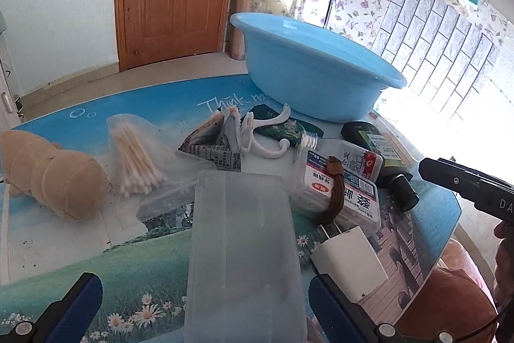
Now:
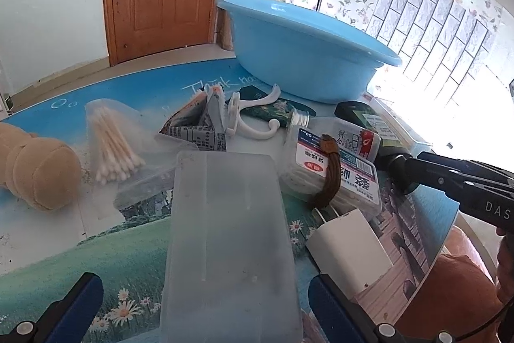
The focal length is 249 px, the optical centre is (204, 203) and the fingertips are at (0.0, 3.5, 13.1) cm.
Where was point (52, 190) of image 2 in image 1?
[82, 203]
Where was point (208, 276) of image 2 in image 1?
[227, 283]
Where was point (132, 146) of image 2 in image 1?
[154, 162]
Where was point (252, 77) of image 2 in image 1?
[264, 94]
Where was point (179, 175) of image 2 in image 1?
[200, 192]
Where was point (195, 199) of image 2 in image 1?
[215, 215]
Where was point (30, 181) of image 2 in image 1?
[61, 192]
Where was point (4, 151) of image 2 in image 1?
[30, 160]
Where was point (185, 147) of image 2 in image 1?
[204, 165]
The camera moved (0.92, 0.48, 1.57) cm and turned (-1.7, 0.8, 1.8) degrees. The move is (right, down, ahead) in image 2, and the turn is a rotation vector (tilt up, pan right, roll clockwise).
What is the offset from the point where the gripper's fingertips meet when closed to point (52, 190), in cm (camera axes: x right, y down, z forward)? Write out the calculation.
In image 1: (82, 203)
Lens distortion: too large to triangulate
Estimated depth ≈ 12.2 cm
Right of the camera ≈ -8.6 cm
Down from the camera ≈ -0.7 cm
Offset = (right, down, depth) - fingertips = (-8.6, -0.7, 12.2) - (0.0, 3.5, 13.1) = (-8.6, -4.2, -0.9) cm
Is that point where the fingertips would close? no
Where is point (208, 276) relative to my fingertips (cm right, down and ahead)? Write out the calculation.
In image 1: (227, 283)
Lens distortion: small
With the camera's turn undone = (227, 283) rotated by (1.7, -0.8, -1.8) degrees = (226, 274)
Shift in x = 226 - 208 = 18 px
Pixels from centre = 226 - 204 = 22 px
Depth = (focal length · move right - pixels from centre · move ahead) / shift = (249 · 0.92 - 22 · 1.57) / 18 = (229.08 - 34.54) / 18 = 194.54 / 18 = 10.8 cm
Right of the camera = (x - centre x) · depth / focal length = (208 - 204) · 10.8 / 249 = 0.2 cm
Down from the camera = (y - centre y) · depth / focal length = (276 - 203) · 10.8 / 249 = 3.2 cm
Offset = (right, down, depth) - fingertips = (0.2, 3.2, 10.8) - (0.0, 3.5, 13.1) = (0.2, -0.3, -2.3) cm
Is that point where the fingertips would close? yes
